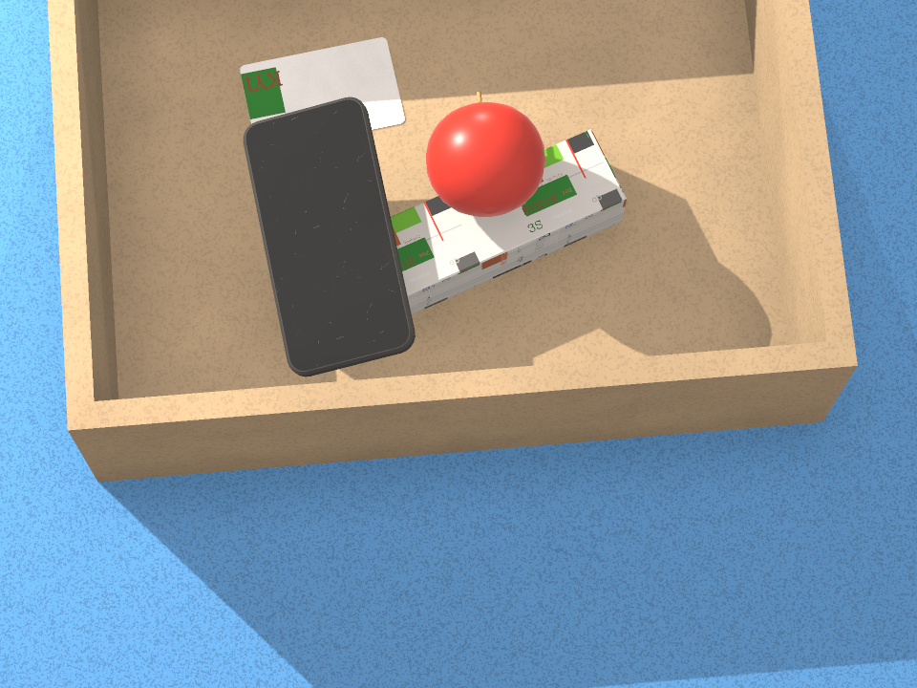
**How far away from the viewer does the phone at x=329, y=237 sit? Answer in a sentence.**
The range from the camera to the phone at x=329, y=237 is 1.36 m.

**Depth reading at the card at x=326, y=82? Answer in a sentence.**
From the lens, the card at x=326, y=82 is about 1.44 m away.

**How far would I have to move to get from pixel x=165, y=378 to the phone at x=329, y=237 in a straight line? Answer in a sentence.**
The distance separating pixel x=165, y=378 and the phone at x=329, y=237 is roughly 0.12 m.

